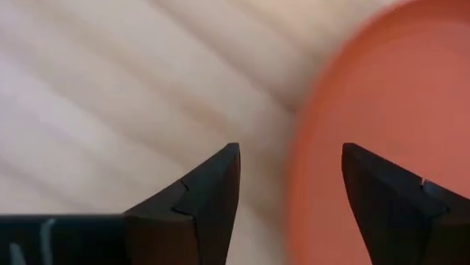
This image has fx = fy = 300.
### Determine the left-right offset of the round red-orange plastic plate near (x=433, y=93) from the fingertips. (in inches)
It comes to 3.4 in right.

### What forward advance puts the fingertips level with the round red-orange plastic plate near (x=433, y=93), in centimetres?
Roughly 6.7 cm ahead of the tips.

